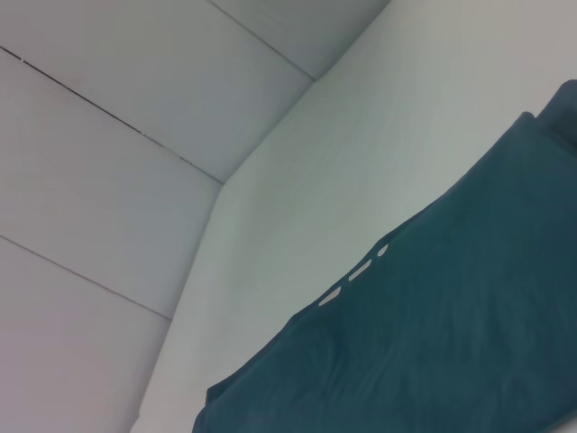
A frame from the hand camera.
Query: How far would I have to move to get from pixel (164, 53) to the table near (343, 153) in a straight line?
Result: Best guess: 50.5 centimeters.
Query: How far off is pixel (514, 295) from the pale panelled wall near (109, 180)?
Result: About 94.3 centimeters, straight-line.
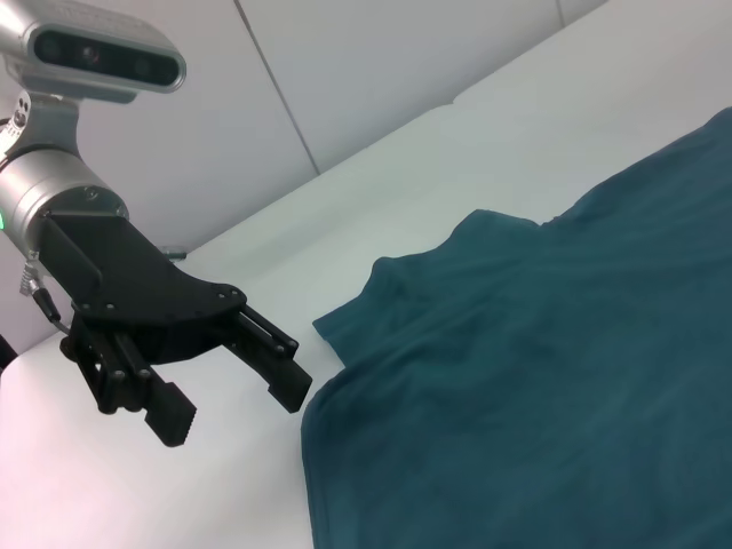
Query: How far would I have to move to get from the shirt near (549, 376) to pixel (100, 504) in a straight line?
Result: Best guess: 30.0 centimeters.
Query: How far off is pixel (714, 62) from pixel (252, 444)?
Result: About 51.9 centimeters, straight-line.
